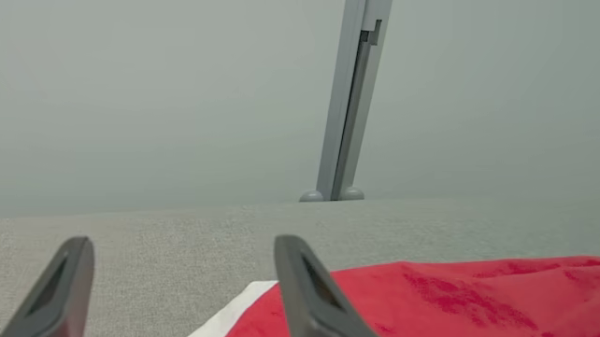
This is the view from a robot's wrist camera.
Q: I'd like the distance from the camera to the point at (192, 217).
Options: 188 mm | 407 mm
A: 407 mm
Q: I'd like the distance from the camera to the point at (419, 119).
Options: 805 mm | 1235 mm | 1895 mm
A: 805 mm
Q: I'd like the distance from the camera to the point at (209, 6).
Options: 629 mm | 1053 mm
A: 629 mm
Q: I'd like the distance from the camera to the point at (559, 268).
Options: 309 mm | 597 mm | 1155 mm | 2235 mm
A: 309 mm
